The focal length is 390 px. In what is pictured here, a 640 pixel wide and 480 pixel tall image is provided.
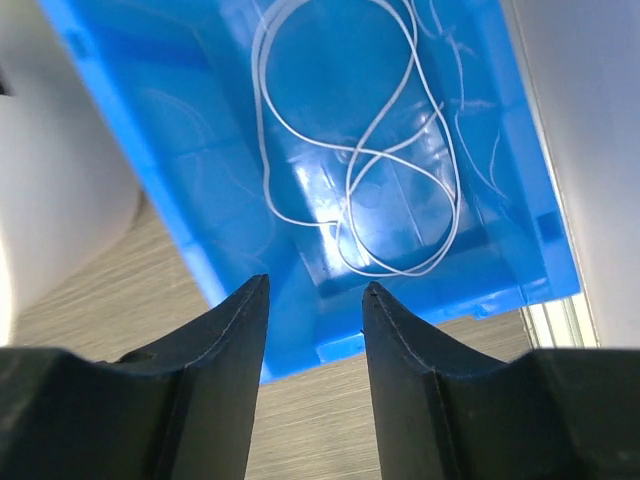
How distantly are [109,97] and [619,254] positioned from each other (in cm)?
30.0

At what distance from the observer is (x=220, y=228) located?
0.643ft

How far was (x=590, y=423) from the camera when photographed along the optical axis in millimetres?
31

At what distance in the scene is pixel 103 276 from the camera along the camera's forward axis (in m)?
0.32

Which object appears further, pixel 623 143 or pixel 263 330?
pixel 623 143

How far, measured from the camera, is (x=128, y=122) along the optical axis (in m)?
0.16

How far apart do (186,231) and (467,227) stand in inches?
7.13

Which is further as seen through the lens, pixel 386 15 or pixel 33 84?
pixel 386 15

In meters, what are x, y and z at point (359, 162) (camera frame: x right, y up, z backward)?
(0.025, 0.051, -0.259)

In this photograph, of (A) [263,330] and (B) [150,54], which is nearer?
(A) [263,330]

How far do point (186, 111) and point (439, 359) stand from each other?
0.18 metres

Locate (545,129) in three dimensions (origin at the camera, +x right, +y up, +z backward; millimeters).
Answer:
(136, 67, -236)

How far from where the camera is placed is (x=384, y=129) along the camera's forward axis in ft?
0.82

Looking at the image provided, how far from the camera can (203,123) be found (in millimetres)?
214

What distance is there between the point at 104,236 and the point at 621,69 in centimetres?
32.2

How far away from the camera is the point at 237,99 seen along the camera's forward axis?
0.26 meters

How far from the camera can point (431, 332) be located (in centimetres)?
9.2

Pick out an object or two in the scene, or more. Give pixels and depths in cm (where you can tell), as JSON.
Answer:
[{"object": "thin white cable", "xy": [400, 161]}, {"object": "blue bin", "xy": [191, 200], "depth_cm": 18.0}]
